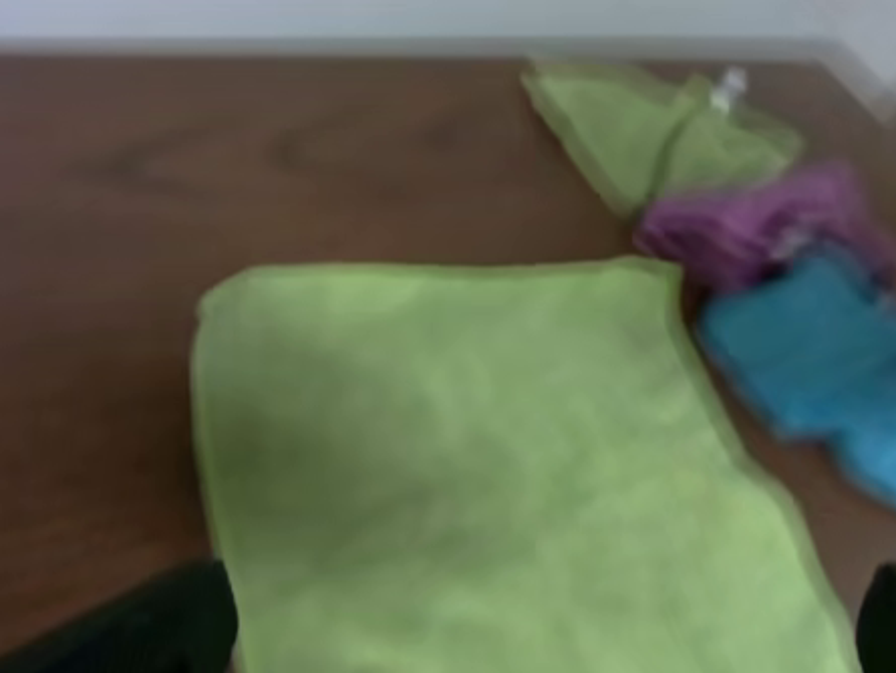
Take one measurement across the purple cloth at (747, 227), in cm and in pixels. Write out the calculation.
Real span ≈ 15.9 cm
Opposite edges: (636, 232), (872, 223)
Span in pixels = sqrt((872 - 636)^2 + (232 - 223)^2) = 236 px
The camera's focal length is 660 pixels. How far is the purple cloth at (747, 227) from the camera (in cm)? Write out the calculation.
Distance from the camera = focal length * real span / span in pixels = 660 * 15.9 / 236 = 44.5 cm
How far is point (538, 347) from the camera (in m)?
0.40
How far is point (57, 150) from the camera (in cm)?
34.3
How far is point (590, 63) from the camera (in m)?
0.60
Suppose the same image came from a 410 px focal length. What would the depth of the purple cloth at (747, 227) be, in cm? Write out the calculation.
Distance from the camera = focal length * real span / span in pixels = 410 * 15.9 / 236 = 27.6 cm
